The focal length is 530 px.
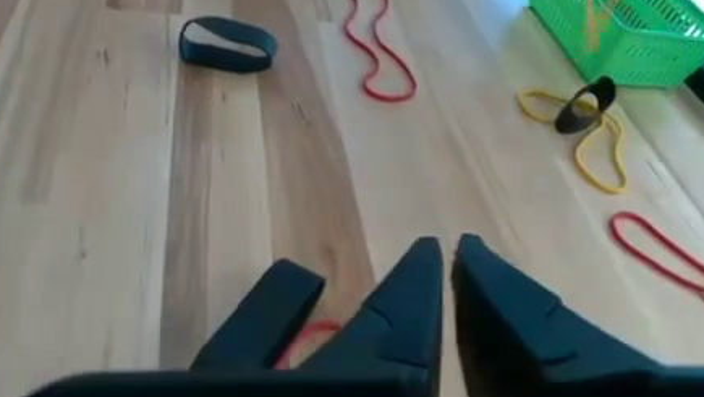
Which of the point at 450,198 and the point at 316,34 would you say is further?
the point at 316,34

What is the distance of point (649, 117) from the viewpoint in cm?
37.5

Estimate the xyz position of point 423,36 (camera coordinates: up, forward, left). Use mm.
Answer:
(121, 384, -54)

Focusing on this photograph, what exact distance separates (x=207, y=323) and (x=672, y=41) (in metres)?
0.357

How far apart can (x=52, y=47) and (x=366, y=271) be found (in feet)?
0.699

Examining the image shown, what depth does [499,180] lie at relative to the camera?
0.974 feet

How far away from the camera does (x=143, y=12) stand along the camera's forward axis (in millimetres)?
335

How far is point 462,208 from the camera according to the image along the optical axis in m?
0.277

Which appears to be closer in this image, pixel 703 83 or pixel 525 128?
pixel 525 128

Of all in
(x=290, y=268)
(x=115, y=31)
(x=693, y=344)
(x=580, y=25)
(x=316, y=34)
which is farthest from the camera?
(x=580, y=25)

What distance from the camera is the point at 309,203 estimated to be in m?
0.260

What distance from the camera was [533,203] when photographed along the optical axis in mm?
290

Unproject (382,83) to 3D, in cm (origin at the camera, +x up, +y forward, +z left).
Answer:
(7.4, 33.6, -2.1)

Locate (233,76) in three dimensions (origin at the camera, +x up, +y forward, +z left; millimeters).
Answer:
(71, 312, 68)

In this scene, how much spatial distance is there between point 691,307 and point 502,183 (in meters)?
0.118

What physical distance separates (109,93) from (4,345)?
138 mm

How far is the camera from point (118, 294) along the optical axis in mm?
213

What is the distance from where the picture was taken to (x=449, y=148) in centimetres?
30.6

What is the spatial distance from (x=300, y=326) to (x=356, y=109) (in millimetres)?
147

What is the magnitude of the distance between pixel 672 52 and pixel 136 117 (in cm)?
36.3

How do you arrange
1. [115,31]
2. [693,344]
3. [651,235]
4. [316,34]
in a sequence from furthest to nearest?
[316,34]
[115,31]
[651,235]
[693,344]

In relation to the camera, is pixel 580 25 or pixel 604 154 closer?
pixel 604 154

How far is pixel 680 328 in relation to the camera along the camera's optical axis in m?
0.252
